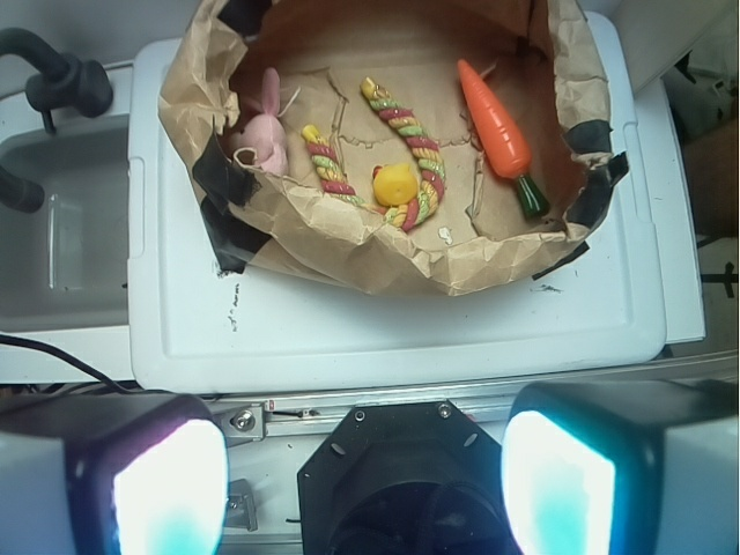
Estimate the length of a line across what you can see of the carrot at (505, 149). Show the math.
Real span ≈ 13.2 cm
Edges: (461, 61), (539, 216)
Span in the image = sqrt((539 - 461)^2 + (216 - 61)^2) = 174 px
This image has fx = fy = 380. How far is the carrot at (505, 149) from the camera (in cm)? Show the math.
Distance from the camera = focal length * real span / span in the image = 380 * 13.2 / 174 = 28.8 cm
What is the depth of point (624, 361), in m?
0.284
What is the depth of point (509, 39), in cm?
28.5
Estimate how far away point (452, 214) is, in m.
0.294
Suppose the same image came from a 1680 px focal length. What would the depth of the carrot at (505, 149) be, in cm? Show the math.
Distance from the camera = focal length * real span / span in the image = 1680 * 13.2 / 174 = 127.4 cm
